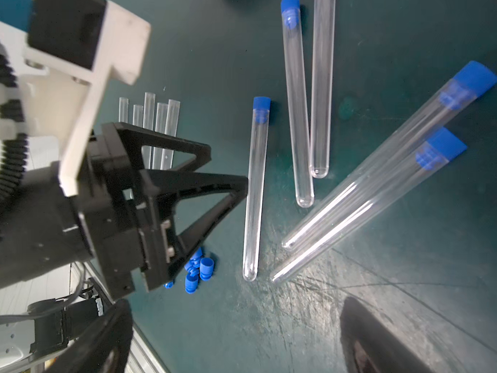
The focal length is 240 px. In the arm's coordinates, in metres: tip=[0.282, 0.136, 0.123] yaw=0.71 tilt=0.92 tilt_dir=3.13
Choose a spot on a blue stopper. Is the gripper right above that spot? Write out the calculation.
Blue stopper: at (475, 76)
Spot straight below the gripper: (347, 261)
Gap right in the picture ≈ 0.072 m
Gap up in the picture ≈ 0.103 m
Picture right, in the arm's axes = (cos(yaw), sin(yaw)) = (cos(0.71), sin(0.71)) = (0.758, 0.652)
Picture up, in the arm's axes = (-sin(yaw), cos(yaw)) = (-0.652, 0.758)
Move = gap right × picture right + gap up × picture up = 0.072 × (0.758, 0.652) + 0.103 × (-0.652, 0.758) = (-0.013, 0.125) m
Goal = tip + move = (0.282, 0.136) + (-0.013, 0.125) = (0.269, 0.261) m
Distance to move = √((-0.013)² + 0.125²) = 0.126 m
Lined up (within 0.02 m)? 0.126 ≥ 0.02, so no
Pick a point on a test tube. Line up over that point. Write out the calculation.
Test tube: at (290, 3)
Spot straight below the gripper: (347, 261)
Gap right in the picture ≈ -0.035 m
Gap up in the picture ≈ 0.196 m
Picture right, in the arm's axes = (cos(yaw), sin(yaw)) = (cos(0.71), sin(0.71)) = (0.758, 0.652)
Picture up, in the arm's axes = (-sin(yaw), cos(yaw)) = (-0.652, 0.758)
Move = gap right × picture right + gap up × picture up = -0.035 × (0.758, 0.652) + 0.196 × (-0.652, 0.758) = (-0.154, 0.126) m
Goal = tip + move = (0.282, 0.136) + (-0.154, 0.126) = (0.128, 0.262) m
Distance to move = √((-0.154)² + 0.126²) = 0.199 m
Lined up before moving (within 0.02 m)? 0.199 ≥ 0.02, so no
